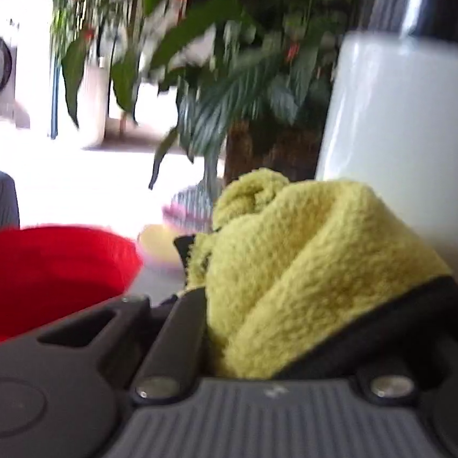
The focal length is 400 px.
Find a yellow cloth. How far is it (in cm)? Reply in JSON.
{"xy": [298, 259], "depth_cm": 8.2}
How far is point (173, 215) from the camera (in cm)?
45.2
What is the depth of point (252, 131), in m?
0.506
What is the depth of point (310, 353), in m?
0.071
